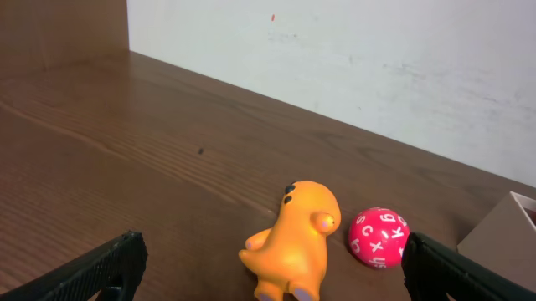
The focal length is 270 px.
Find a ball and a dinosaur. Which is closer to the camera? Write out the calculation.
Ball: pixel (378, 237), depth: about 28.0 cm
Dinosaur: pixel (298, 242), depth: about 23.0 cm
Depths: 23.0 < 28.0
Closer to the camera: dinosaur
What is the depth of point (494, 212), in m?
0.32
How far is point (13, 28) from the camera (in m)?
0.44
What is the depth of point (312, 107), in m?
0.61
